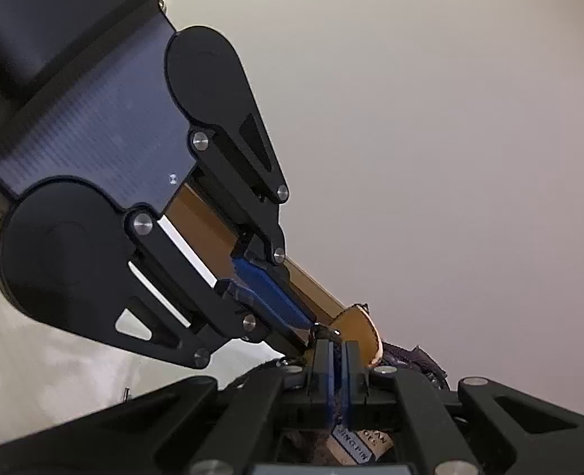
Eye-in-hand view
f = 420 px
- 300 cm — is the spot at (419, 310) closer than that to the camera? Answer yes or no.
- Yes
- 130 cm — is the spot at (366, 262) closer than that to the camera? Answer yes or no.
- No
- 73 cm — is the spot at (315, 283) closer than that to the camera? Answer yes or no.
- No
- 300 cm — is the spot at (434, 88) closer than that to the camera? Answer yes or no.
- Yes
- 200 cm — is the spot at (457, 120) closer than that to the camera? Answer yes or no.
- Yes
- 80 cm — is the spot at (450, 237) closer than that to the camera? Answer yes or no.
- No
